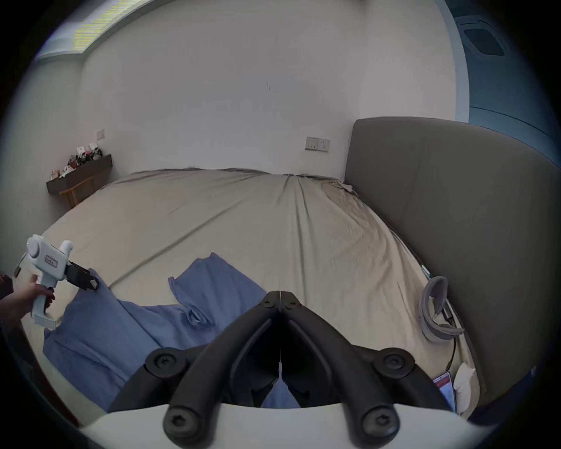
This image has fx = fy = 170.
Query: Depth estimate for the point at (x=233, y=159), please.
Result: I'd estimate 1.161 metres.
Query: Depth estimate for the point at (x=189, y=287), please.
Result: I'd estimate 0.315 metres.
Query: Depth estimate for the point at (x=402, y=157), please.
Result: I'd estimate 0.535 metres.
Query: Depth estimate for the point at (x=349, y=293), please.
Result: I'd estimate 0.350 metres.
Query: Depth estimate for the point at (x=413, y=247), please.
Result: I'd estimate 0.484 metres.
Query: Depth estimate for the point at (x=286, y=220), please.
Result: I'd estimate 0.615 metres.
